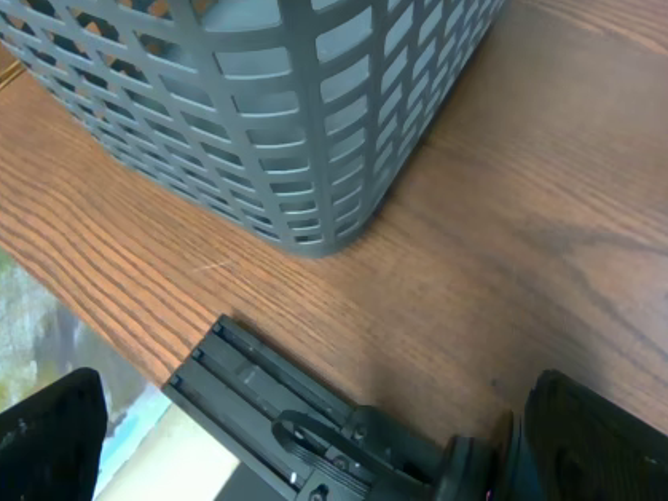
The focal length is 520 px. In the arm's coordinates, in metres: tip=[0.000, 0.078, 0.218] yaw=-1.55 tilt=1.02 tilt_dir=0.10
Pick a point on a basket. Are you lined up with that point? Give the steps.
Basket: pixel (171, 3)
Where the gripper would land, going straight down: (353, 492)
Error right in the image ≈ -0.044 m
Error up in the image ≈ 0.117 m
Image right, in the arm's axes = (cos(yaw), sin(yaw)) = (cos(-1.55), sin(-1.55)) = (0.021, -1.000)
Image up, in the arm's axes = (-sin(yaw), cos(yaw)) = (1.000, 0.021)
Move = error right * image right + error up * image up = -0.044 * (0.021, -1.000) + 0.117 * (1.000, 0.021) = (0.116, 0.046) m
Goal = tip + move = (0.000, 0.078) + (0.116, 0.046) = (0.116, 0.124) m
Length of the move = sqrt(0.116^2 + 0.046^2) = 0.125 m
Lined up (within 0.02 m)? 0.125 >= 0.02, so no
